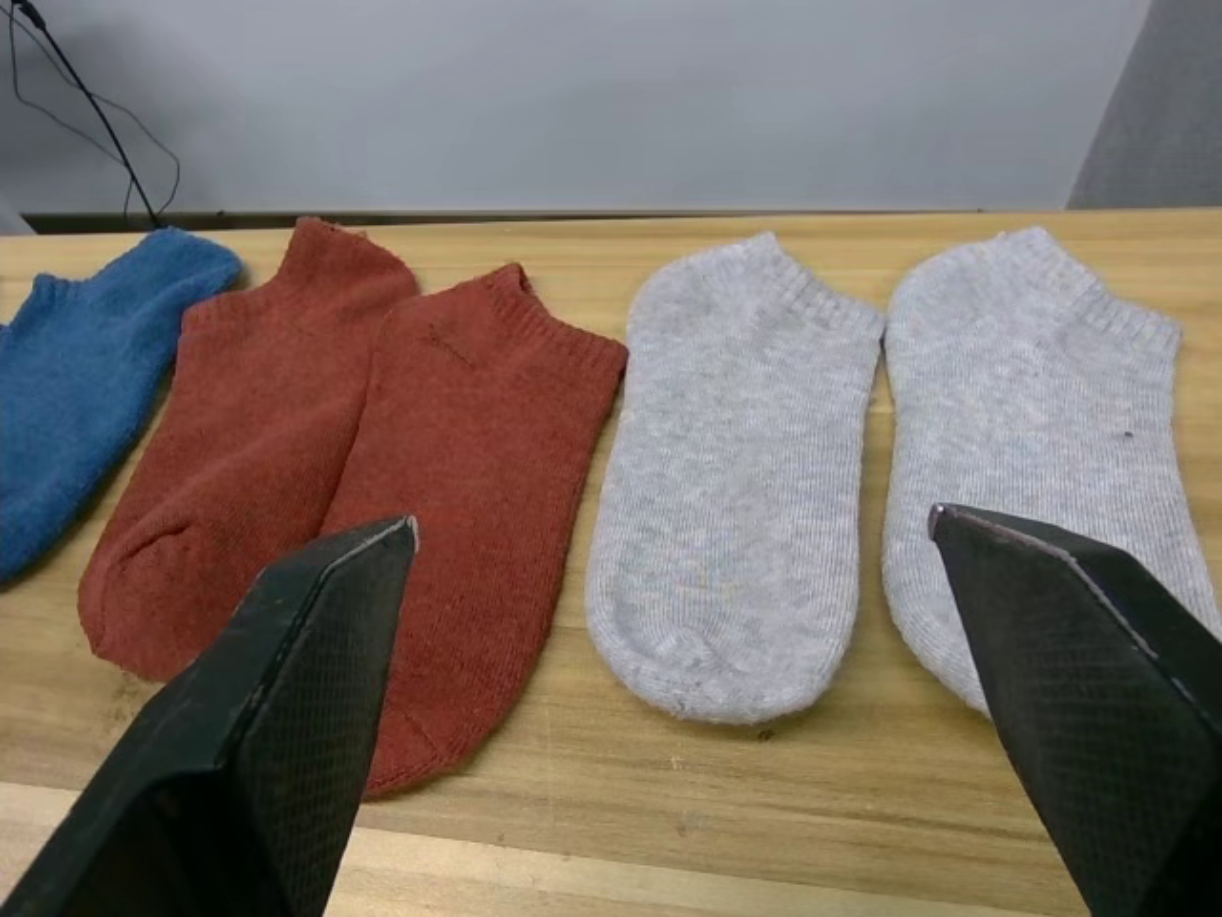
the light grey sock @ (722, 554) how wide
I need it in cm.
7.9 centimetres.
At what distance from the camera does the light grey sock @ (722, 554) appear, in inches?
8.9 inches.
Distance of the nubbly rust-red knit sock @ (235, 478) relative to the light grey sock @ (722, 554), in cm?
16.4 centimetres.
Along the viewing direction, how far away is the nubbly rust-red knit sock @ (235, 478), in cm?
25.1 centimetres.
